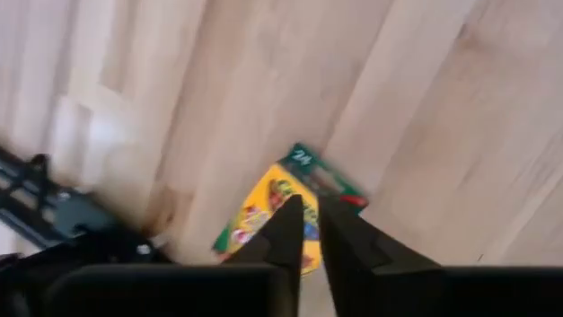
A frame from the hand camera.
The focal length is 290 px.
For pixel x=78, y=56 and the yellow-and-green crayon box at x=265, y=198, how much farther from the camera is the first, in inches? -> 3.0 inches
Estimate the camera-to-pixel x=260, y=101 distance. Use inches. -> 9.1 inches
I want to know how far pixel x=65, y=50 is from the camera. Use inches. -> 11.7 inches
